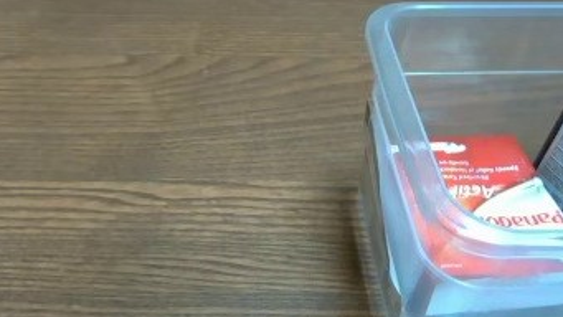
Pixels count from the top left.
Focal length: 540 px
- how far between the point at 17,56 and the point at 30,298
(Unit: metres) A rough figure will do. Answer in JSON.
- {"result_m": 0.20}
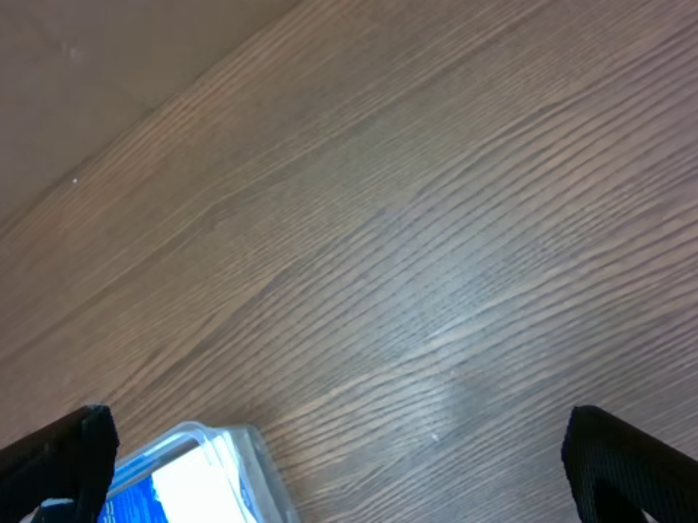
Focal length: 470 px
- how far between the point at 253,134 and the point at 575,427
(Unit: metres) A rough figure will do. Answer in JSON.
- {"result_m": 0.45}
